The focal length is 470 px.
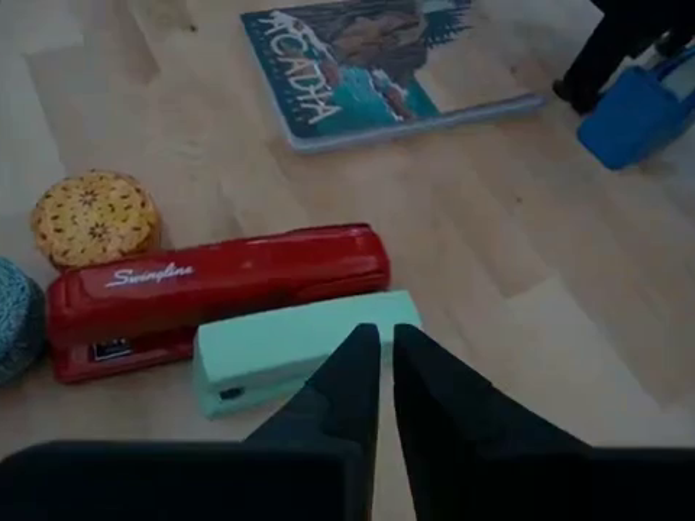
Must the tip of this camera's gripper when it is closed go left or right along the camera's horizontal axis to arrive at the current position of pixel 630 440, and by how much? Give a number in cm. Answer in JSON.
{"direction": "right", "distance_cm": 15.6}

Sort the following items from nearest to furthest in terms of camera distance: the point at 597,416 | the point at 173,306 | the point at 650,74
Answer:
the point at 173,306 → the point at 597,416 → the point at 650,74

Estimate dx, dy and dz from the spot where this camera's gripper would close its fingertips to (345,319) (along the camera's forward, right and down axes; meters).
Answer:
(0.130, -0.011, 0.011)

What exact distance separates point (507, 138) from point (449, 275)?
0.141 meters

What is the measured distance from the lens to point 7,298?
21.8cm

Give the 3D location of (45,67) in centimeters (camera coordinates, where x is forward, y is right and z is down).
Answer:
(34.2, -22.4, -14.3)

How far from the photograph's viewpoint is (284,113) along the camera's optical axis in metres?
0.341

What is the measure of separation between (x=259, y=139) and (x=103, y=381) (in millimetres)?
190

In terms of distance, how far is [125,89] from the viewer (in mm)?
342

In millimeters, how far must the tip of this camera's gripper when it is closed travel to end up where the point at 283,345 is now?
123

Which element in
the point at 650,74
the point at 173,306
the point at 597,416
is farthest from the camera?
the point at 650,74

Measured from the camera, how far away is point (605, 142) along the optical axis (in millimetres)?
370

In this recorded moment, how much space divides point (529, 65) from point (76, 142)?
1.233ft

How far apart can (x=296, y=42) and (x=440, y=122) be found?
0.447ft

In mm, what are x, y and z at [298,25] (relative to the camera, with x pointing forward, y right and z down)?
(397, -41, -200)

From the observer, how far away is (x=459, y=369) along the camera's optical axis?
7.9 centimetres

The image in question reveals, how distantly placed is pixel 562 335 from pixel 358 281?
5.66 inches

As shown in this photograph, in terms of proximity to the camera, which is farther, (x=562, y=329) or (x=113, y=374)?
(x=562, y=329)

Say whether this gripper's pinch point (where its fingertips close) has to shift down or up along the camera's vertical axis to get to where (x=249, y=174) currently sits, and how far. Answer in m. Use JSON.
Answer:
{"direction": "up", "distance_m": 0.079}

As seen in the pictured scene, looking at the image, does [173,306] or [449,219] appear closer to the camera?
[173,306]

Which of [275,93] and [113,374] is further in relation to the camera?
[275,93]

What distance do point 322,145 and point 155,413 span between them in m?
0.205

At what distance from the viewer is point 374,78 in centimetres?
37.7

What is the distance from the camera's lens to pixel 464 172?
1.151ft

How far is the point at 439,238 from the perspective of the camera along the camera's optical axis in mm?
320

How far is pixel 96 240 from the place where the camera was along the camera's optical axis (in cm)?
23.8

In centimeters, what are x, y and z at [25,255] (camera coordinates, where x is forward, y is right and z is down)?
(27.2, -19.0, -0.3)
